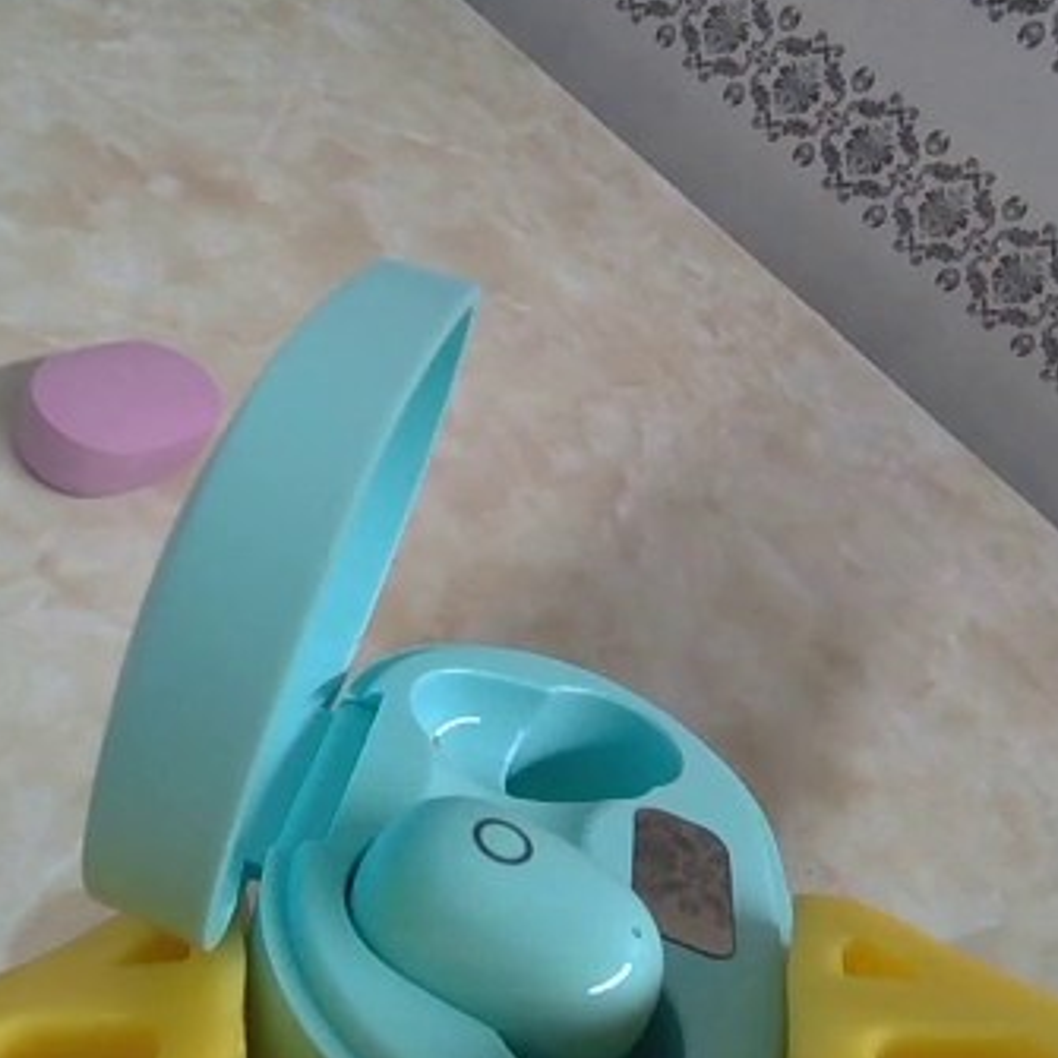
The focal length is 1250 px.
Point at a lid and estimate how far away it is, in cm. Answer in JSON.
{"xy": [288, 532], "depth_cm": 7.1}
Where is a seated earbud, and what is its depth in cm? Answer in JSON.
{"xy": [484, 904], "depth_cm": 7.7}
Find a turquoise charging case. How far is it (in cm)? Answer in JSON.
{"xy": [260, 762], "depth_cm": 7.1}
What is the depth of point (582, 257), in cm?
62.5
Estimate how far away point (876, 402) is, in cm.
69.3
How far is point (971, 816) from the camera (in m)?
0.48
